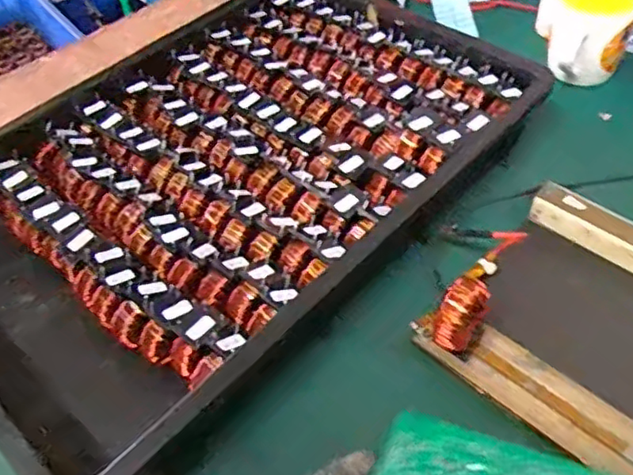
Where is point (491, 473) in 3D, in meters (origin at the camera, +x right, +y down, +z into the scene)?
(0.099, 0.132, 0.360)

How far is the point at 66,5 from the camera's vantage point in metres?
1.519

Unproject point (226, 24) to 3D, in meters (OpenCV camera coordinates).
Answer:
(-0.104, -0.247, 0.710)

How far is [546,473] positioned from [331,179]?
308 mm

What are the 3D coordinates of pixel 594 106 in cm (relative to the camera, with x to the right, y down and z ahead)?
(30.2, -14.4, 67.3)

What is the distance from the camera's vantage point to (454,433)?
383 millimetres

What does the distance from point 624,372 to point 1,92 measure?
2.451ft

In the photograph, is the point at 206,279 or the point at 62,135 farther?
the point at 62,135

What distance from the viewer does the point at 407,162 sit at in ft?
1.868

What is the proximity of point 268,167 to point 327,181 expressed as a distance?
5.7 centimetres

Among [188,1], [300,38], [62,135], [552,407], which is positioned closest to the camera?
[552,407]

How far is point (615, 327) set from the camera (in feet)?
1.654

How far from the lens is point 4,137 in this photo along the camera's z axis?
1.998 ft

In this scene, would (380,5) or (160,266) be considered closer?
(160,266)

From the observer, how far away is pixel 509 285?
20.91 inches

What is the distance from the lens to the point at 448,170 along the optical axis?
0.529m

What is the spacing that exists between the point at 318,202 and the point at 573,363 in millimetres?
245

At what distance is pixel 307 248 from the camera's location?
0.512 m

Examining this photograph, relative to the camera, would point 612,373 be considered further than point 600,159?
No

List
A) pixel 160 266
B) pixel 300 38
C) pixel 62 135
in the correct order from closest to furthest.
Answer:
pixel 160 266
pixel 62 135
pixel 300 38

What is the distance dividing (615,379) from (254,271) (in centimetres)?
29.2

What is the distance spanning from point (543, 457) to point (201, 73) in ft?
1.639

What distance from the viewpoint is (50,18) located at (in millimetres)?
1782
